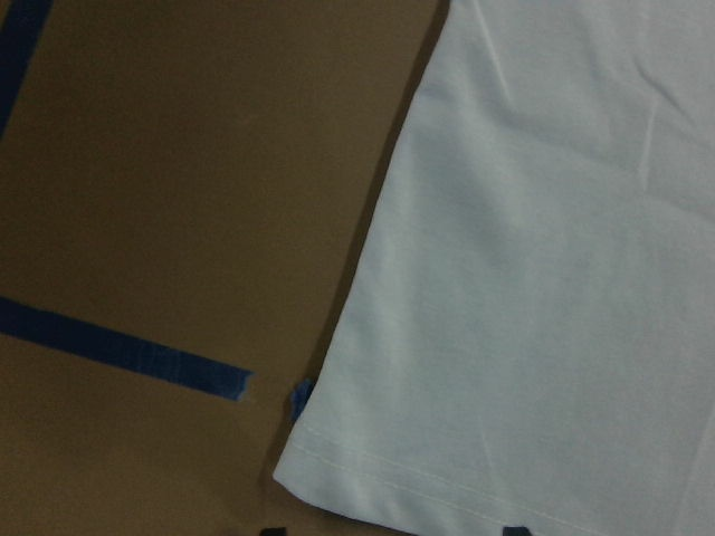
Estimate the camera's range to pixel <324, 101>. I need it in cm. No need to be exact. 17 cm
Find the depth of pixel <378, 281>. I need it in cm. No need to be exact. 17 cm
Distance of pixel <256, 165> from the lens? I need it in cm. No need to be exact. 16 cm
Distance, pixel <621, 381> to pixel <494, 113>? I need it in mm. 105 mm
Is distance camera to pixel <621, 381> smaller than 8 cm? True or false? false
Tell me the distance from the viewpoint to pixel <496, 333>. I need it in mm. 178 mm
